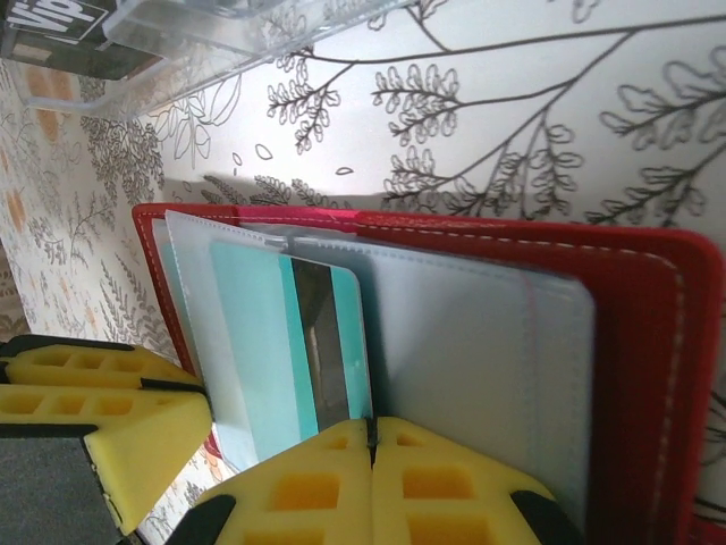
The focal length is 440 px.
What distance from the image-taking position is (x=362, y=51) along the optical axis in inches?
3.25

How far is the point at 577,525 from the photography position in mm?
66

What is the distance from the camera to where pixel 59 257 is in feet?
1.026

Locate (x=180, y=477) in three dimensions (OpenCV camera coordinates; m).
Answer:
(-0.102, 0.112, 0.240)

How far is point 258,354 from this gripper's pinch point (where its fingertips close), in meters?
0.039

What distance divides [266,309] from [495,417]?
0.189 ft

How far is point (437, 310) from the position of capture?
0.240 ft

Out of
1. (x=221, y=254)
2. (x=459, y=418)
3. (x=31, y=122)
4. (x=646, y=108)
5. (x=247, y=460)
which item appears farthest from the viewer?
(x=31, y=122)

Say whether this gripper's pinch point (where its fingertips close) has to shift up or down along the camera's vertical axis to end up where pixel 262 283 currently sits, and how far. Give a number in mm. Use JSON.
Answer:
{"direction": "up", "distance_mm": 33}

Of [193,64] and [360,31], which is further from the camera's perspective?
[193,64]

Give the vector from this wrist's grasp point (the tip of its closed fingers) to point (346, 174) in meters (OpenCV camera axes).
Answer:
(-0.005, -0.056, 0.000)

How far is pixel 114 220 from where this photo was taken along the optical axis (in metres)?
0.208

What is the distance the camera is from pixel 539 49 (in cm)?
6.1

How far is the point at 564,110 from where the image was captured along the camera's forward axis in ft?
0.201

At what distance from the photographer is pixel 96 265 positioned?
0.249 meters

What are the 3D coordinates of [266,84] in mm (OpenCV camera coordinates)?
(-24, -45, 105)

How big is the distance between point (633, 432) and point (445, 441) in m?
0.030

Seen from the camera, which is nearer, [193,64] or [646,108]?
[646,108]

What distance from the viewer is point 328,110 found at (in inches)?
3.65

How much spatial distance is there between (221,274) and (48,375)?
0.075 m

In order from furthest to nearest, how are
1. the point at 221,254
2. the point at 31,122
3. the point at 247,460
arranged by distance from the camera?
the point at 31,122 > the point at 247,460 > the point at 221,254

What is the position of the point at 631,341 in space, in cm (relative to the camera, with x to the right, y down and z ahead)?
(3.6, 0.9, 5.9)

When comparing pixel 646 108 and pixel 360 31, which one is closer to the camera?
pixel 646 108

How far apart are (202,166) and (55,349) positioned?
8.5 cm

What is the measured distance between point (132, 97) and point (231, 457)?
134 millimetres

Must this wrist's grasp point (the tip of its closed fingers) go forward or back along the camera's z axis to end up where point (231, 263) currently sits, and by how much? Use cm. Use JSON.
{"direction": "forward", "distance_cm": 1.7}
